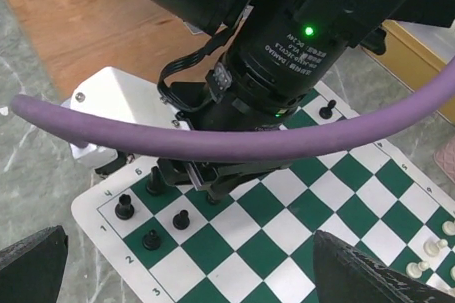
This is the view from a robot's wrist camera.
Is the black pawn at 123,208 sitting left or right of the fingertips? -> left
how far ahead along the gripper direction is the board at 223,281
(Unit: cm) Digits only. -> 10.0
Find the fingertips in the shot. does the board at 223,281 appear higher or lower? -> lower
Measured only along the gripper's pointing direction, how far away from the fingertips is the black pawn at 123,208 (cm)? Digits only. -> 14.6
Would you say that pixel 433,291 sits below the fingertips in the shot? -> yes
